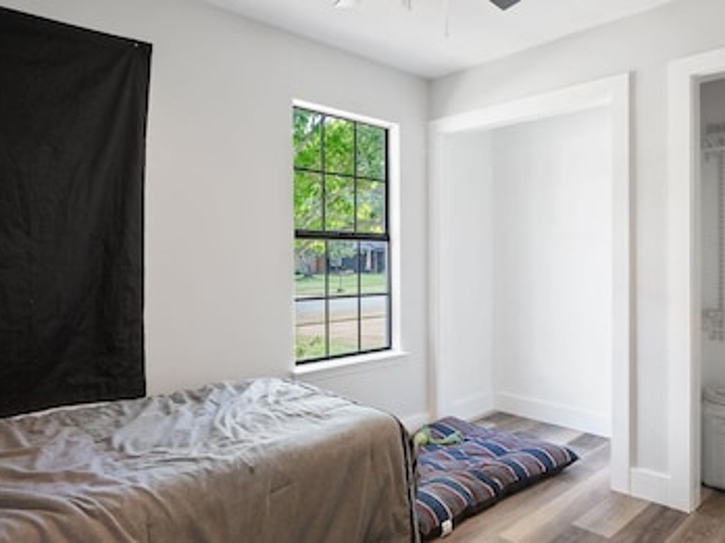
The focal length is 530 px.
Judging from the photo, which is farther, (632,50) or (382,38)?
(382,38)

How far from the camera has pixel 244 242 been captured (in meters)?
3.01

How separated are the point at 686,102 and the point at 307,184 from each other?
2.19 m

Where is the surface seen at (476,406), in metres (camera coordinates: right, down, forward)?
(0.96, 1.11, 4.29)

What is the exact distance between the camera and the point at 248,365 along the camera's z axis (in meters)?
3.03

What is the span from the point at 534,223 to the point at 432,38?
1.77m

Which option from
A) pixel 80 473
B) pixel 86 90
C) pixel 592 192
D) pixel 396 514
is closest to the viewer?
pixel 80 473

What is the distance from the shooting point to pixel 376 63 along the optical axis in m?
3.58

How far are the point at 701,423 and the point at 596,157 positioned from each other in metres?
1.97

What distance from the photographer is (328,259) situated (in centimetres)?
352

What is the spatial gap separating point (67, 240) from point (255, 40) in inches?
56.9

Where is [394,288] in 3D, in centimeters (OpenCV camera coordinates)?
(26, 11, 378)

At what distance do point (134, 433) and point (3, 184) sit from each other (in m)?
1.17

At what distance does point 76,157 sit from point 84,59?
442 millimetres

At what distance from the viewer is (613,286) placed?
2.80 m

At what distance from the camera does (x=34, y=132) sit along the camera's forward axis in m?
2.41

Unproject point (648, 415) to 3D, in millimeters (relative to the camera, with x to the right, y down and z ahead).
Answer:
(1551, 770, 2692)

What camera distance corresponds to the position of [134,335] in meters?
2.64

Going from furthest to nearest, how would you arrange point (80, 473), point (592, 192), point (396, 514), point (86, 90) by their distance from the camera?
1. point (592, 192)
2. point (86, 90)
3. point (396, 514)
4. point (80, 473)

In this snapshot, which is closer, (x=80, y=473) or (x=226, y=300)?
(x=80, y=473)

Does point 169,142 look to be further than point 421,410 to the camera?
No

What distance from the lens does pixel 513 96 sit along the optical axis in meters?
3.30

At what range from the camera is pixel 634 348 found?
2728 mm
